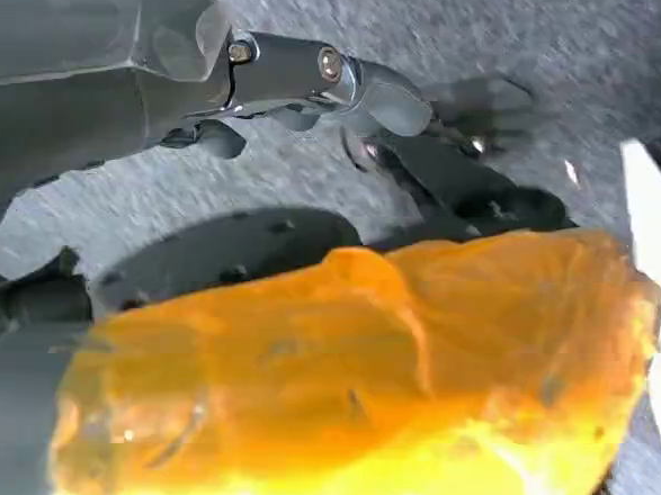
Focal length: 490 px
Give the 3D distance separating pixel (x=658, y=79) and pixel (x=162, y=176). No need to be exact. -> 25 inches
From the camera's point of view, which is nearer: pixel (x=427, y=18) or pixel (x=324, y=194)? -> Pixel (x=427, y=18)
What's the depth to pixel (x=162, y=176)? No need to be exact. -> 29 inches
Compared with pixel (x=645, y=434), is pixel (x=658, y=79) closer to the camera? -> Yes
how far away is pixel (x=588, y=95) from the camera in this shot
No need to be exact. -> 21 inches
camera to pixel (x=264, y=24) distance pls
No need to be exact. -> 23 inches
